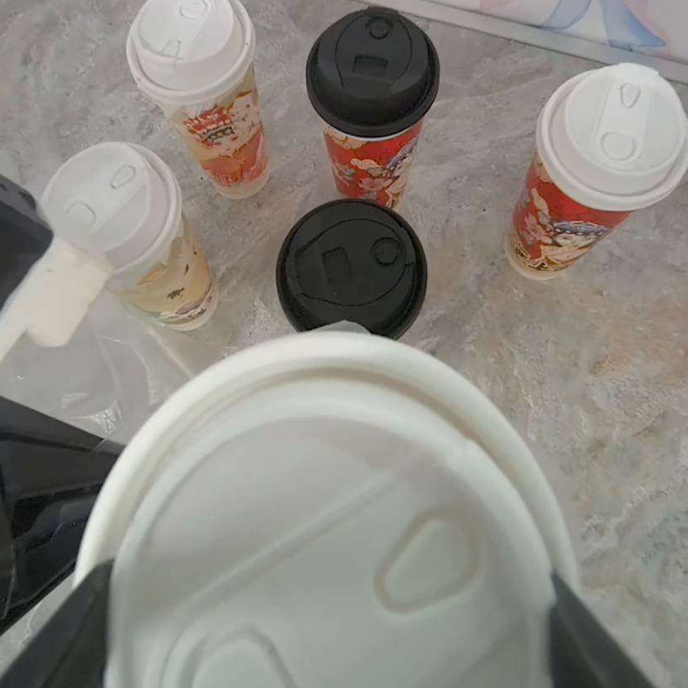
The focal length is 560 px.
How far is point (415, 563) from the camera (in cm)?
8.7
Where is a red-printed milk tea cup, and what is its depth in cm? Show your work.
Pixel: (613, 123)
Edges: (544, 109), (624, 220)
Span in the image = √((624 - 544)² + (220 - 109)²) = 137 px
Real span ≈ 8.2 cm
Depth = focal length × real span / span in the image = 560 × 8.2 / 137 = 33.5 cm
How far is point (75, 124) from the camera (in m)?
0.585
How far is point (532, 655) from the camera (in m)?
0.084
